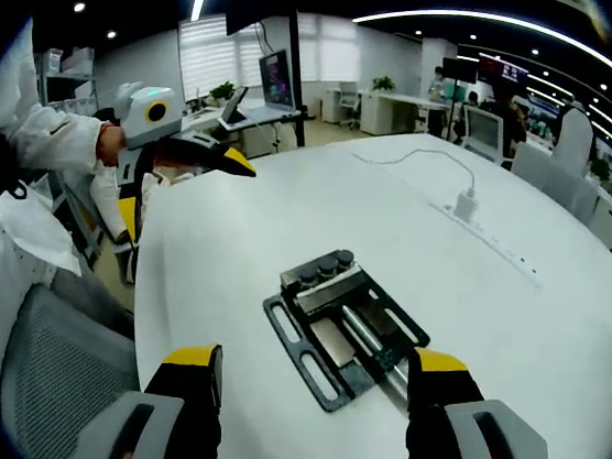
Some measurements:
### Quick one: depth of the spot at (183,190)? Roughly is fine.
Depth: 54 cm.

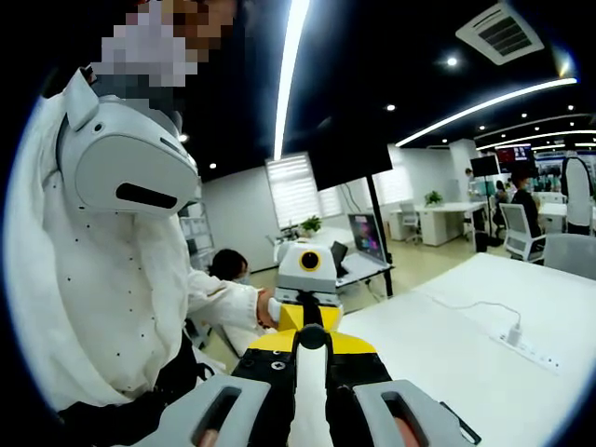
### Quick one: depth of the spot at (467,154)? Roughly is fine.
Depth: 383 cm.

